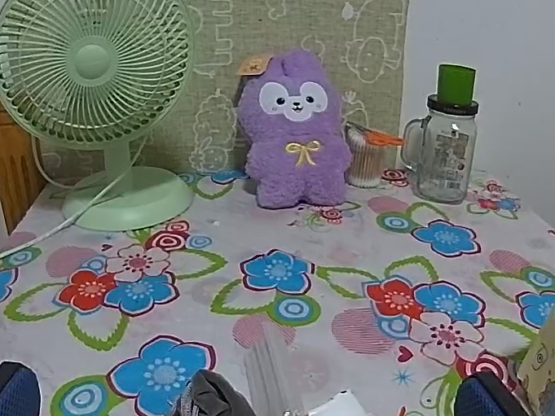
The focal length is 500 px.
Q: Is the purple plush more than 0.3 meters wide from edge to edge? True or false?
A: false
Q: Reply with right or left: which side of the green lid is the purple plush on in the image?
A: left
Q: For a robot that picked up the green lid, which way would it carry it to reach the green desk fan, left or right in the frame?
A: left
